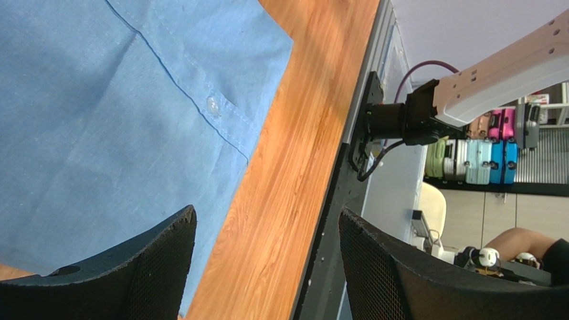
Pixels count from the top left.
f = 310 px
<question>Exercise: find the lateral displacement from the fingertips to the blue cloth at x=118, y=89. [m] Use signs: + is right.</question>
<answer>-0.077</answer>
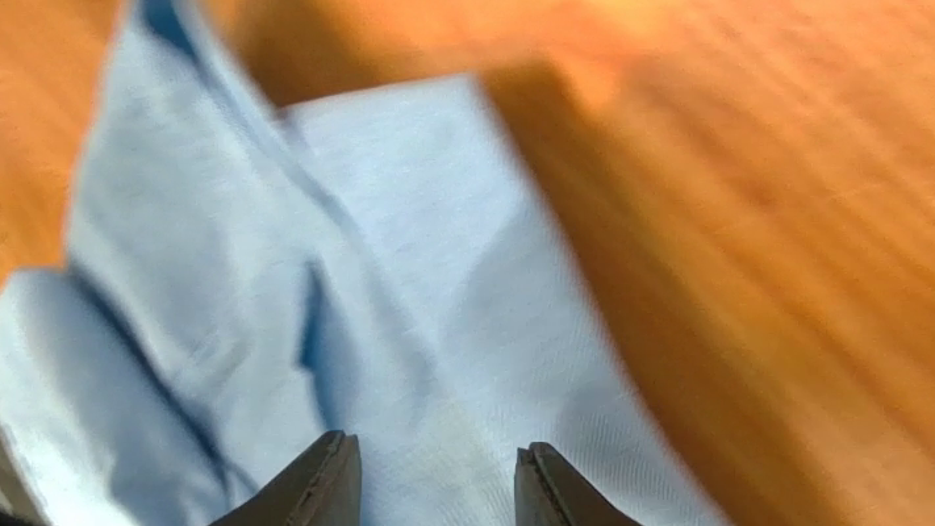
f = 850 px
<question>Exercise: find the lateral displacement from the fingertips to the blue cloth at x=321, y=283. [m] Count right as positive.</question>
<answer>-0.027</answer>
